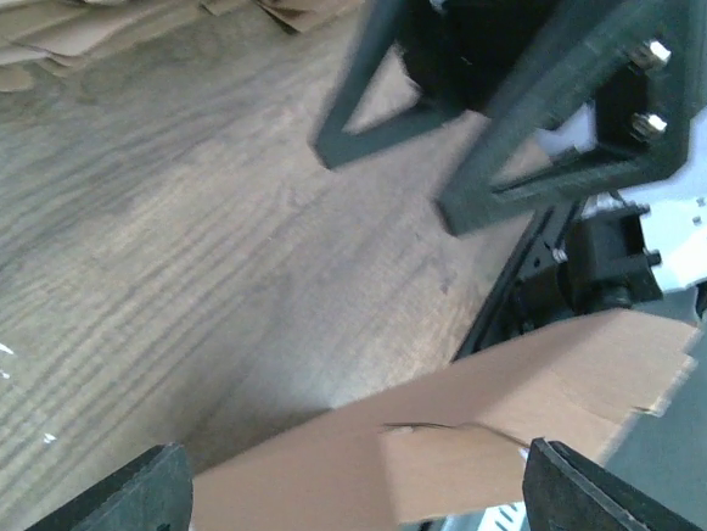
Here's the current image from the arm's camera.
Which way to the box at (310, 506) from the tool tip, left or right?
Left for the box at (310, 506).
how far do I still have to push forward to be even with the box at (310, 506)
Roughly 2.4 inches.
